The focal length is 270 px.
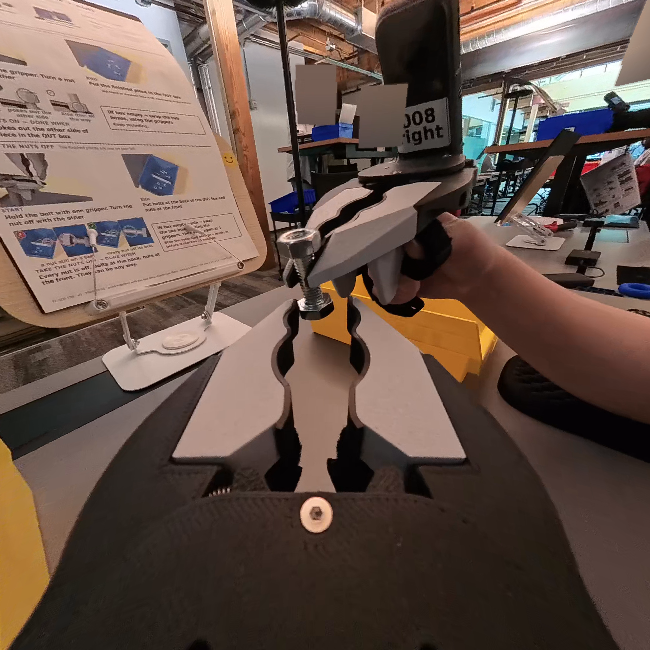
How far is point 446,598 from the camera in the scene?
0.134 ft

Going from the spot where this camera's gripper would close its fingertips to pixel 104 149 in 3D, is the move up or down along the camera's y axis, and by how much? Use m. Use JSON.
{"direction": "up", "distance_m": 0.205}

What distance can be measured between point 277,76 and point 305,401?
613.2 cm

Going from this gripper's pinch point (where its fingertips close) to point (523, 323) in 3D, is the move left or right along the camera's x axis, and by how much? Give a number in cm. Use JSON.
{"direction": "right", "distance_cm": 18.4}

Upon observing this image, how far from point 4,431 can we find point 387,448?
0.51 metres

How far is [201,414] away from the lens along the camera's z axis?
0.07 metres

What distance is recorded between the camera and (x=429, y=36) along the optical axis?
152 mm

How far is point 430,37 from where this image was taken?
152mm

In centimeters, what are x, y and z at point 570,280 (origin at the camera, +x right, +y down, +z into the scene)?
(62.1, -11.2, 68.9)

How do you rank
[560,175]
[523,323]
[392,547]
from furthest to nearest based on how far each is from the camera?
1. [560,175]
2. [523,323]
3. [392,547]

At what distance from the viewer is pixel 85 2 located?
1.307ft

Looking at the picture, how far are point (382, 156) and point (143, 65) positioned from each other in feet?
9.34

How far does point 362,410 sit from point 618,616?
0.852ft

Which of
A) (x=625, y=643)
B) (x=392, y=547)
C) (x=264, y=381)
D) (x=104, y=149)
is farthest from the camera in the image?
(x=104, y=149)

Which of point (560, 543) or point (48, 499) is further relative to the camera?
point (48, 499)

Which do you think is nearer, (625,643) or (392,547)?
(392,547)

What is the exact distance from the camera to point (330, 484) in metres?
0.26

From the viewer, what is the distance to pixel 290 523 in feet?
0.16

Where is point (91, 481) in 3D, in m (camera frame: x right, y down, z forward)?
(-0.235, 0.158, 0.275)

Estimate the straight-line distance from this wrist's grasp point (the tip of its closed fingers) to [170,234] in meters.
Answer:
0.34

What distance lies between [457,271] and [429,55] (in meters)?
0.14

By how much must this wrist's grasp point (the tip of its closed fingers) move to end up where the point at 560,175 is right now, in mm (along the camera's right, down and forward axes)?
(1282, -799, 1331)

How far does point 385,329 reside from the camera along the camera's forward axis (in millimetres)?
108

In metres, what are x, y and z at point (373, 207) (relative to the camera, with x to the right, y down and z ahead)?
(0.025, -0.062, 0.143)

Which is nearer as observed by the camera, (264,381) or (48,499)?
(264,381)

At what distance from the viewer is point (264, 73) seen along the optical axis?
14.749 feet

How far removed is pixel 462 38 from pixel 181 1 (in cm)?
422.7
